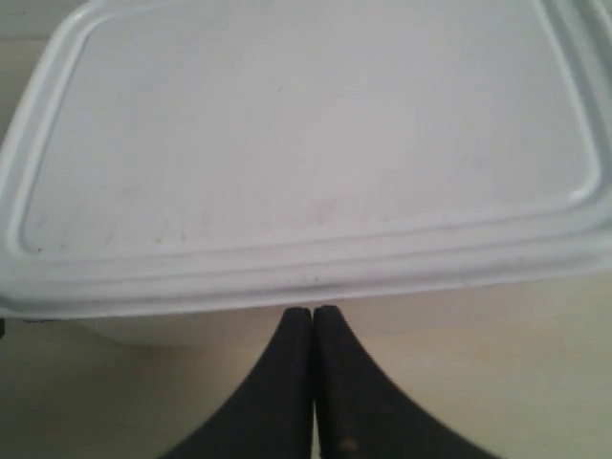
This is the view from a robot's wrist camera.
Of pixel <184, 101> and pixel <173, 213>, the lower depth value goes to pixel <173, 213>.
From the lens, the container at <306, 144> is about 141 mm away.
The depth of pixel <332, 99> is 147 mm.
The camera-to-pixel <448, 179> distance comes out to 125 mm.
